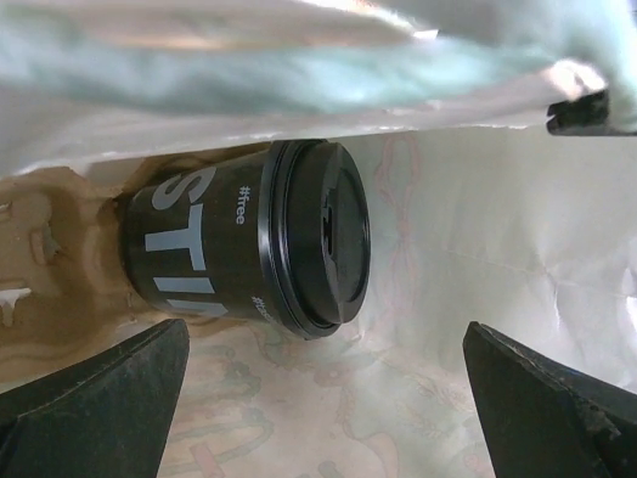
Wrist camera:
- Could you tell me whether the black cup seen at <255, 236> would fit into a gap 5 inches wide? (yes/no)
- yes
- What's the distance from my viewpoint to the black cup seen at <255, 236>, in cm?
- 17.1 centimeters.
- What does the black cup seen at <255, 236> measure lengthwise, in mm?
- I'd guess 114 millimeters.
